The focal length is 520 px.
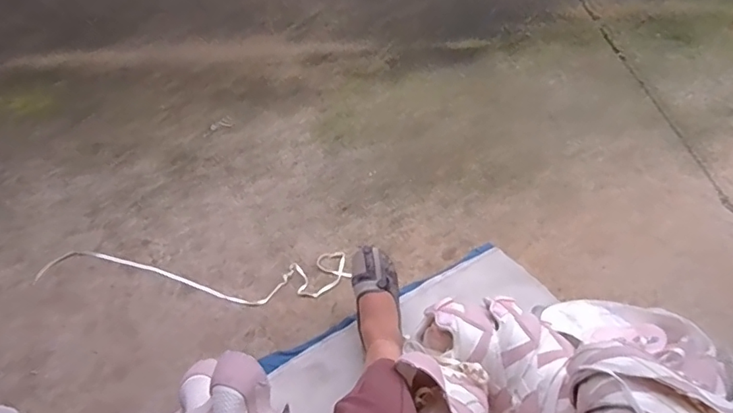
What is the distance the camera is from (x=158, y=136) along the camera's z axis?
4.809 feet

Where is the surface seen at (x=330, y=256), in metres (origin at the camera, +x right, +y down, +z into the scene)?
(-0.080, 0.110, 1.156)

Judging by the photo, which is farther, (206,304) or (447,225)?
(447,225)

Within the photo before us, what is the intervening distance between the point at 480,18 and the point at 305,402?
1471mm

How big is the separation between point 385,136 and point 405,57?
1.416 feet

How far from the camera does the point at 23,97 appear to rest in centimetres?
166.3

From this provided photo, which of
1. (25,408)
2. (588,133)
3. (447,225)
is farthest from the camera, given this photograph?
(588,133)

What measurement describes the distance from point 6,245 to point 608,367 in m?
1.29

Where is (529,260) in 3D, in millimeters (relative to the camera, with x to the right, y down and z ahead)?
(361, 120, 1156)

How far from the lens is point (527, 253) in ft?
3.83

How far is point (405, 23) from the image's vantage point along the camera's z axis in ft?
6.06

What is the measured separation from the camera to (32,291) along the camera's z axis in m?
1.13

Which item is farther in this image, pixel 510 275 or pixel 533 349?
pixel 510 275

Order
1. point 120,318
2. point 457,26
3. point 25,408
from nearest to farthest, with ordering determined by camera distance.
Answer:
point 25,408
point 120,318
point 457,26

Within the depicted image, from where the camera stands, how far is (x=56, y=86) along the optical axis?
170.3 centimetres

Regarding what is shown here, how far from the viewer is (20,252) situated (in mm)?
1208

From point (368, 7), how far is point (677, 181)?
1.19 m

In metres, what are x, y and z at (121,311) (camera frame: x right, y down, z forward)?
(-0.514, 0.221, 1.095)

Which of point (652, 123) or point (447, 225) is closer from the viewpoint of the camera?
point (447, 225)

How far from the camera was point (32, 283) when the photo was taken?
114.4cm

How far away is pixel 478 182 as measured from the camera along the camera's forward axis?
1301mm

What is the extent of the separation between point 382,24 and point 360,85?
382 millimetres

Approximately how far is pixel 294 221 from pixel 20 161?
826mm
